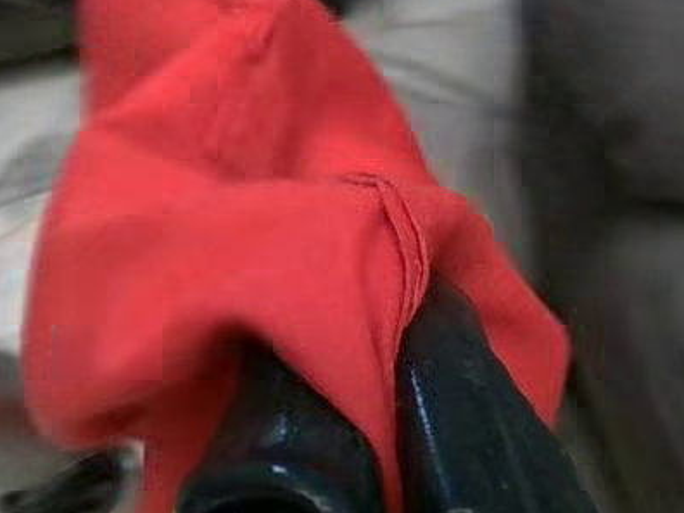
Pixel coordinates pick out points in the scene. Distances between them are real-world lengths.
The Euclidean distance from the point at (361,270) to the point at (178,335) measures 20 mm.
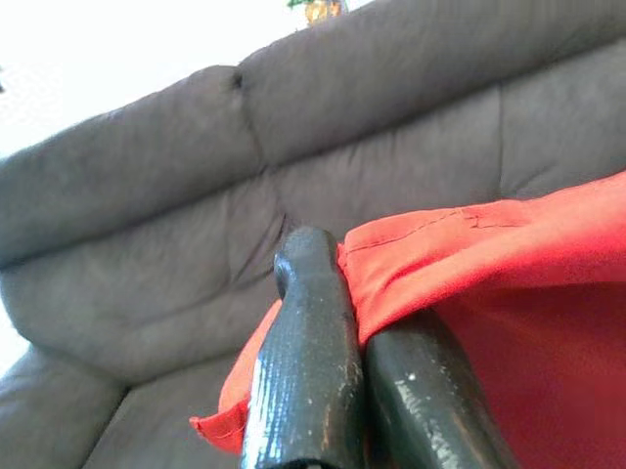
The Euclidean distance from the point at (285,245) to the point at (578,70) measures 741 mm.
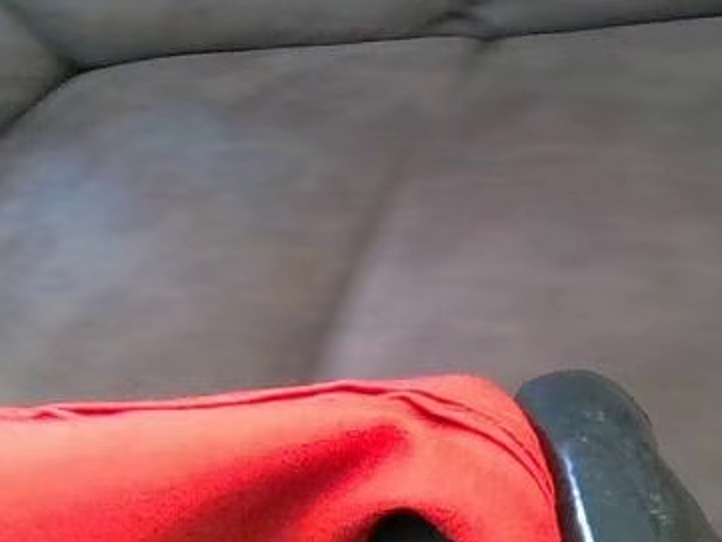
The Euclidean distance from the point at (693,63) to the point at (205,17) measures 477 mm.
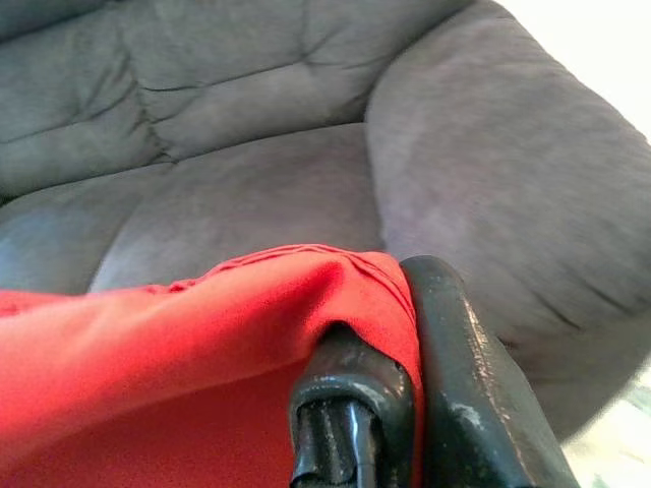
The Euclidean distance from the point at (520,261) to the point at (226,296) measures 274 mm.
